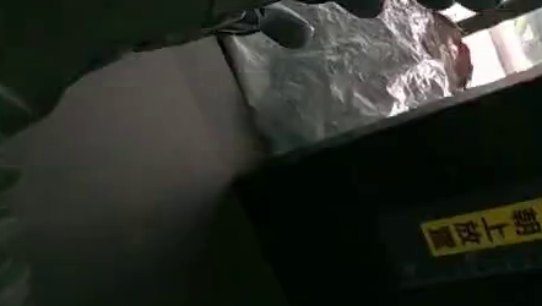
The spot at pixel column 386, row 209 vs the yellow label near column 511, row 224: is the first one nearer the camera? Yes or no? No.
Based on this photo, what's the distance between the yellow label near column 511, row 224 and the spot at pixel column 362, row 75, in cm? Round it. About 19cm.
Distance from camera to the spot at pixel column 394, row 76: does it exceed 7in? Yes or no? Yes.
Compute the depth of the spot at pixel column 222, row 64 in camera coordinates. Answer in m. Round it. Approximately 0.37m.
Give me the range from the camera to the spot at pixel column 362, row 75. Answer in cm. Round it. The depth is 40cm.
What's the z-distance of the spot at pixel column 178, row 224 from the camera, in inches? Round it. I'd say 12in.
